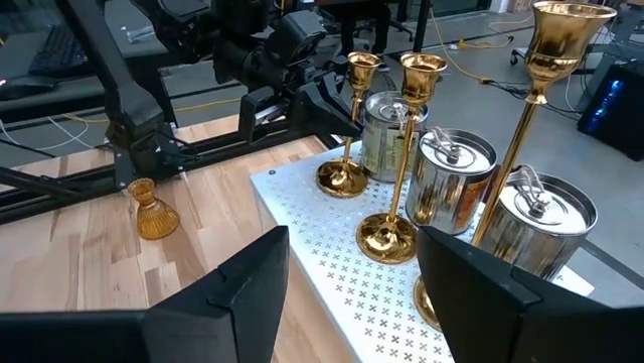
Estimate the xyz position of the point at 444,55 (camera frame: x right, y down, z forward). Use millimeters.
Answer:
(1239, -1360, 3544)

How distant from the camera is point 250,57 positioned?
0.370m

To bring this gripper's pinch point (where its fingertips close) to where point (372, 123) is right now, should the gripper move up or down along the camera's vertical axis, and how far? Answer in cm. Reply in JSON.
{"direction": "up", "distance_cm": 8.5}

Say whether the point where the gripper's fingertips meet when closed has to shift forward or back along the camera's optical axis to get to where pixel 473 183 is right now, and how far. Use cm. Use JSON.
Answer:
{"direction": "forward", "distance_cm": 19.8}

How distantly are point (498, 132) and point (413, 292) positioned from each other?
2444 mm

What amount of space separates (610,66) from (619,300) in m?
1.802

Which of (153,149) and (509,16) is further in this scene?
(509,16)

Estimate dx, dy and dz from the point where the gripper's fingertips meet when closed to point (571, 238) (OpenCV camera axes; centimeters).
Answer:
(17.3, 2.5, 13.8)

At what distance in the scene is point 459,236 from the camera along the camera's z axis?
0.355m

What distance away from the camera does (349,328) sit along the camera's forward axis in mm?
276

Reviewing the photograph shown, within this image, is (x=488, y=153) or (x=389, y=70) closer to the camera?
(x=488, y=153)

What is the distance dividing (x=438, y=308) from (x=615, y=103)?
3069 mm

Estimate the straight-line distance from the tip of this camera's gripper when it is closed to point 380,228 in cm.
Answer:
23.7

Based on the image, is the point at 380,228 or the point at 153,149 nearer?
the point at 380,228

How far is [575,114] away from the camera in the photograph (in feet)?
8.905

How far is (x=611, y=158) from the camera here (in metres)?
2.249

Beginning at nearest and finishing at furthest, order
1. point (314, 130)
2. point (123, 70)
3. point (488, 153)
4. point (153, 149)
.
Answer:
1. point (488, 153)
2. point (314, 130)
3. point (123, 70)
4. point (153, 149)

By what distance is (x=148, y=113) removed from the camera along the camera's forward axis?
57.5 cm

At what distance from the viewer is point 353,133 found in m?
0.358

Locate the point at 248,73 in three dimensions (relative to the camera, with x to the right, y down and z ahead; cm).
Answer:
(-9.3, -12.3, 37.0)

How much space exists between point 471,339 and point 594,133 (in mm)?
3157

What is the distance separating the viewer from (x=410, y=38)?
12.222 feet

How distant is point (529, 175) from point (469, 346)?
0.260 metres

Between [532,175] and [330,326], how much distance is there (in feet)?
0.979

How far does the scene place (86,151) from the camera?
73.3 centimetres

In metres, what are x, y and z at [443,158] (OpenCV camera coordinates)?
(0.111, -0.022, 0.322)

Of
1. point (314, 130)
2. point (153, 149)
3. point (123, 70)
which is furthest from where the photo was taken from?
point (153, 149)
